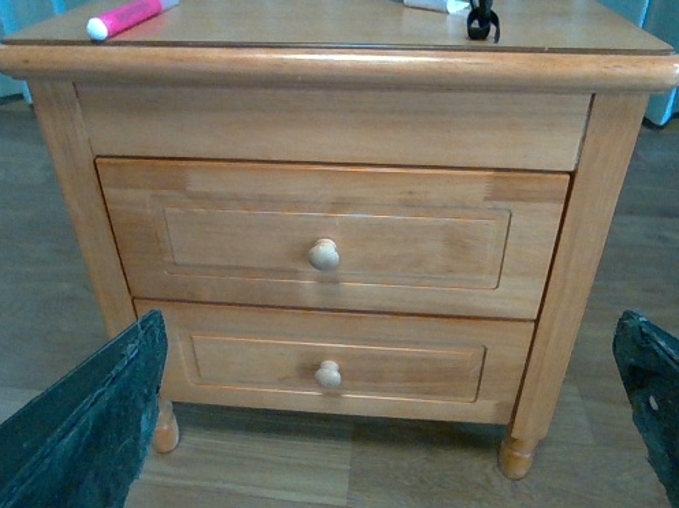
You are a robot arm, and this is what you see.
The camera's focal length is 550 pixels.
Work out how far the marker is from the camera's viewpoint. Answer: 38.4 centimeters
The gripper must shift which way to line up with the pale wooden drawer at (260, 123), left or right? Answer: Left
How much lateral travel brings the tool tip in line with the round knob at (324, 257)? Answer: Left: 1.8 centimeters
Could you tell me how far to the left or right the marker is from the fingers? Answer: Left: 16.9 centimeters
